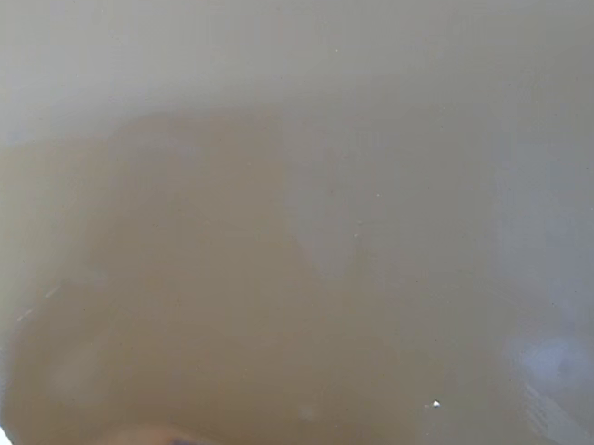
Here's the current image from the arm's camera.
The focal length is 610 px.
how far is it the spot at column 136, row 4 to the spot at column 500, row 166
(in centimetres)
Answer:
7.2 centimeters
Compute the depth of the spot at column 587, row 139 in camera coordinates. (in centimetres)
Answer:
12.3 centimeters
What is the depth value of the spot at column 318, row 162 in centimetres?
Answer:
11.6 centimeters
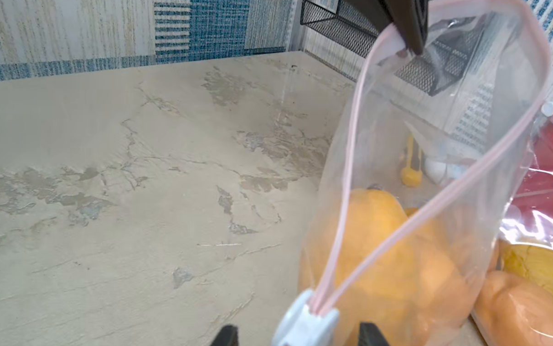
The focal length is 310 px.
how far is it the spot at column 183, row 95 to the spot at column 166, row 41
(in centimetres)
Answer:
18.0 centimeters
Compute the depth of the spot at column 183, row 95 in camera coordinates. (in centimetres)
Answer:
49.2 centimeters
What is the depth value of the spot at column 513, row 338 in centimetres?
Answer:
22.3 centimeters
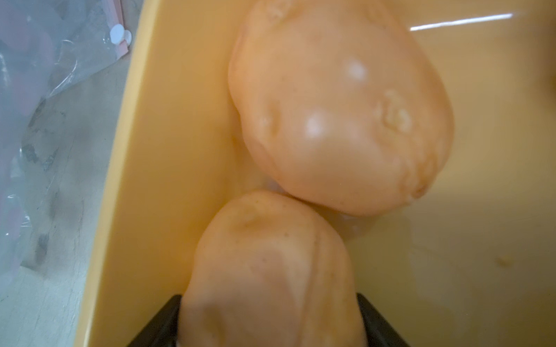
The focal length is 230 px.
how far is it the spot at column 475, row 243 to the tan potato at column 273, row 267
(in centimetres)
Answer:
8.6 centimeters
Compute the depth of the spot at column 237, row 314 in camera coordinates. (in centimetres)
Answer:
6.5 centimeters
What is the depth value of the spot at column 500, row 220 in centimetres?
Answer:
9.6 centimeters
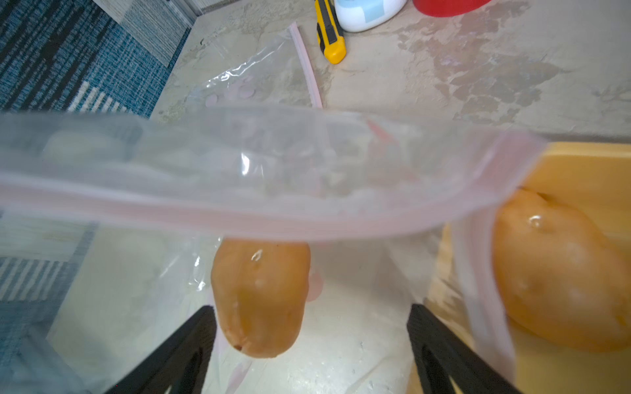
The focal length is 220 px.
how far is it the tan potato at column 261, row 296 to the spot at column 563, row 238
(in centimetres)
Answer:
17.3 centimeters
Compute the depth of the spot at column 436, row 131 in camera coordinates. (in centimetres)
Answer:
23.0 centimeters
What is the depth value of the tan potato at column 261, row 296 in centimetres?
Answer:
11.9 centimeters
